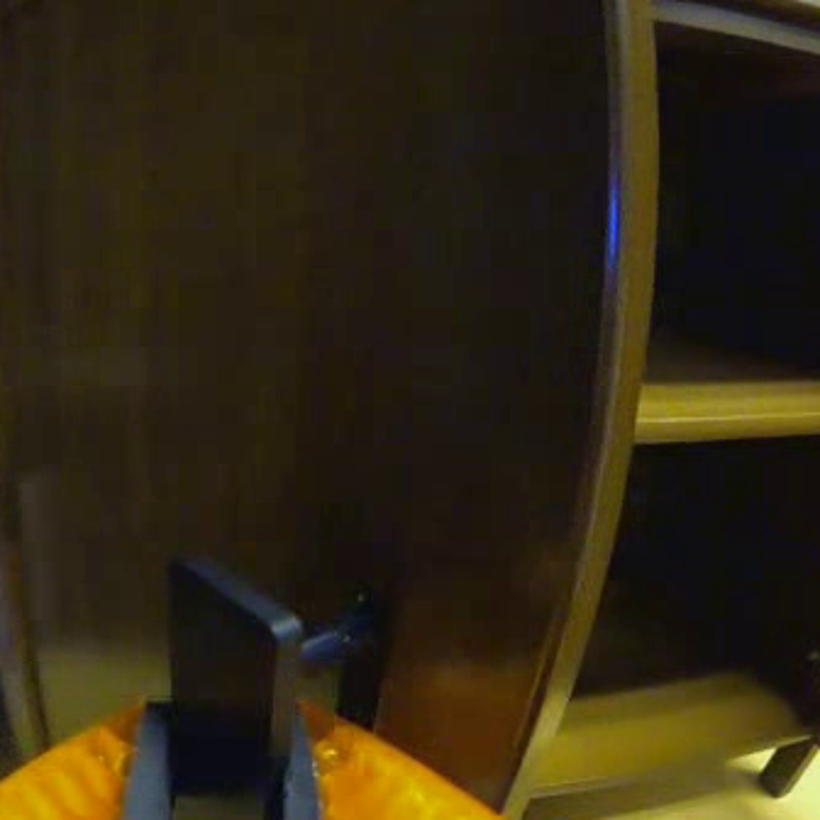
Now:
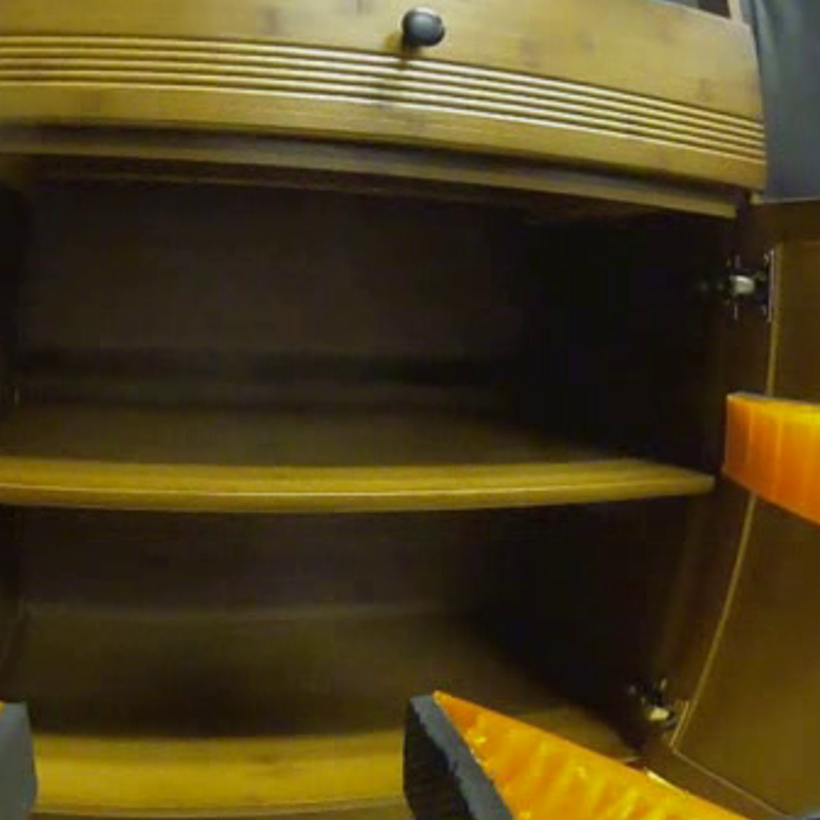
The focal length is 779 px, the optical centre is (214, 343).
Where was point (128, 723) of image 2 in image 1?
hidden
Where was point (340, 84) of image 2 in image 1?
out of view
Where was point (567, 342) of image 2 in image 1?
[748, 246]
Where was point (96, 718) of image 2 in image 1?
hidden
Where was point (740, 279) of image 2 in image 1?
out of view
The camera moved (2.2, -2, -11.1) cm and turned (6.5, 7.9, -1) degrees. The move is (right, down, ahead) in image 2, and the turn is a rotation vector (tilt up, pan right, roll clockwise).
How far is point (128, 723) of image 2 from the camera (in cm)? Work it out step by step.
Match in image 1: hidden, so can't triangulate
Estimated depth ~ 61.2 cm
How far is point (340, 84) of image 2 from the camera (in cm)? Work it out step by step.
Match in image 1: out of view, so can't triangulate
Estimated depth ~ 42.4 cm
